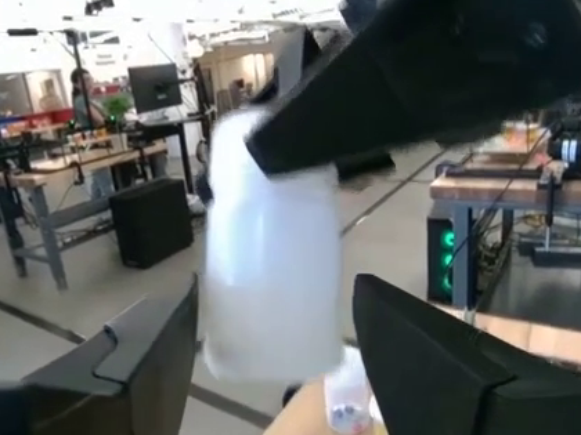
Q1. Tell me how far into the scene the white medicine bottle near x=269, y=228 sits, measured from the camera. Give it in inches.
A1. 5

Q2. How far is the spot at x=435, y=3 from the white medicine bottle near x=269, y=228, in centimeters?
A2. 7

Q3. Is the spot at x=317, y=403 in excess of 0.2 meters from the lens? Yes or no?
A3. Yes

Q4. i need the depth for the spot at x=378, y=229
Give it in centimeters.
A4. 369

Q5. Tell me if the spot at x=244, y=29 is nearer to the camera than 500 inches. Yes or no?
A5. Yes

